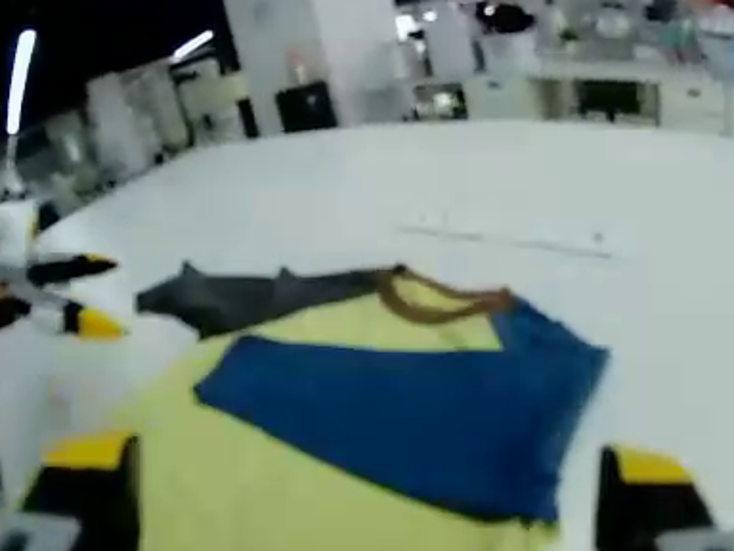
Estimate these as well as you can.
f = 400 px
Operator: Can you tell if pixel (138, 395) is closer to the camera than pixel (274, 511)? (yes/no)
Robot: no
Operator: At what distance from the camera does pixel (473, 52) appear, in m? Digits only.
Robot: 2.12
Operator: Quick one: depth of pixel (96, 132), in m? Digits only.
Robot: 4.54
